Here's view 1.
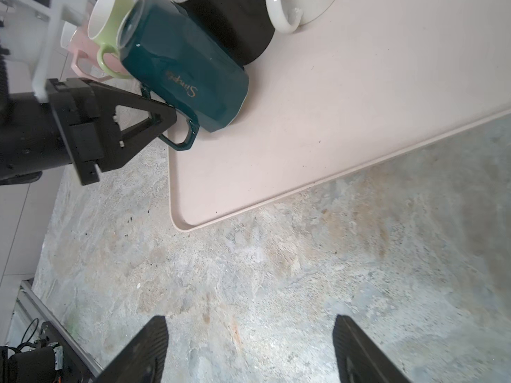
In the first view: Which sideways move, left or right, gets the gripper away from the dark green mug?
Right.
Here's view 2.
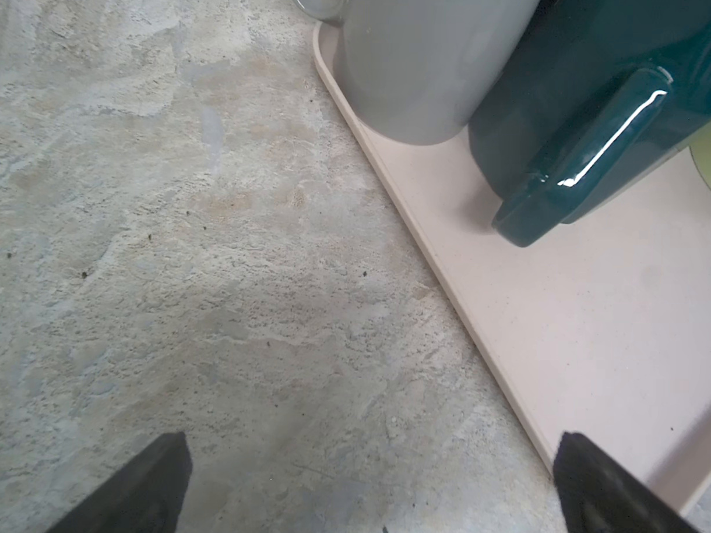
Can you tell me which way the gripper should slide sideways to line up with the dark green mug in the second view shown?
Right.
